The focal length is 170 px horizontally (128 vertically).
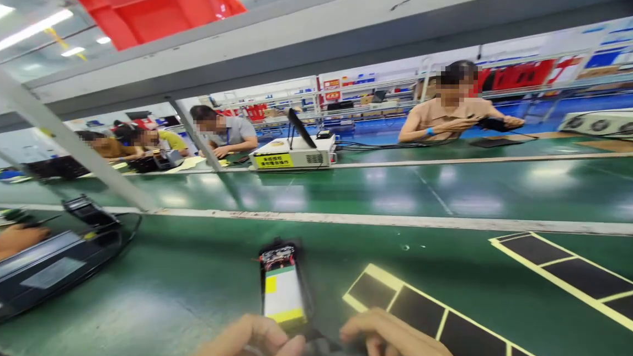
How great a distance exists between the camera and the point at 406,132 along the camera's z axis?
1243 mm

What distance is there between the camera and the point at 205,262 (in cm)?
37.3

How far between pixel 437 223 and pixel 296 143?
0.75 meters

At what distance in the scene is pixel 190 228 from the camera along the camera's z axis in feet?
1.67

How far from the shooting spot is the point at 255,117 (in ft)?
15.67

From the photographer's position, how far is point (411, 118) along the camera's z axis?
123.1 cm

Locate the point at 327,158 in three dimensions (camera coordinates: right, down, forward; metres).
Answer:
(0.053, -0.125, 0.852)

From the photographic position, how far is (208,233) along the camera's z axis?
474 mm

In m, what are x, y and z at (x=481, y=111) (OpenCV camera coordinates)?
(0.997, -0.535, 1.144)

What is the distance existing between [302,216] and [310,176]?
1.520ft

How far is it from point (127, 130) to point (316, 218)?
2191mm

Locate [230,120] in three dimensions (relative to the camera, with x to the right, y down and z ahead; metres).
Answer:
(-0.751, -0.661, 1.449)

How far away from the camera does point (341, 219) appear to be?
50.4 cm

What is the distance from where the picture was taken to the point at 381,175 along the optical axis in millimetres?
5681

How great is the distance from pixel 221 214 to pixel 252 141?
1.16m

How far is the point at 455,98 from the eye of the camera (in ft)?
3.38

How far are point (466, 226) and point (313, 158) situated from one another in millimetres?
637
